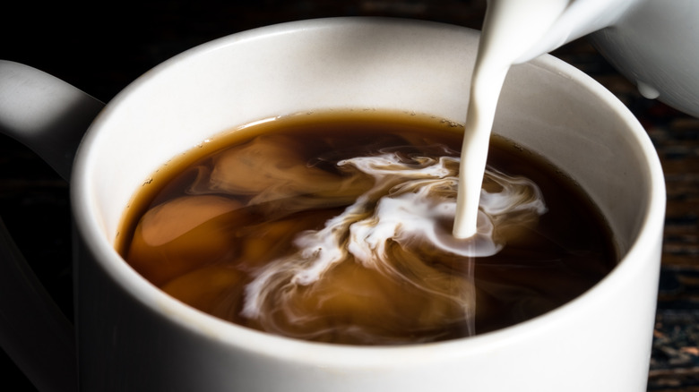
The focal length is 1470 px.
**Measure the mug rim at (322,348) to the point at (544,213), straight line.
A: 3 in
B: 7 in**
A: 3 in

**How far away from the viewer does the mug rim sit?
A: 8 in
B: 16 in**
A: 8 in

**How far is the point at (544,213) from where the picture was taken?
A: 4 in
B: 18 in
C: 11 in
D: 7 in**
C: 11 in

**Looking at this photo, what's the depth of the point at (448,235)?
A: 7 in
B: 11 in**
B: 11 in

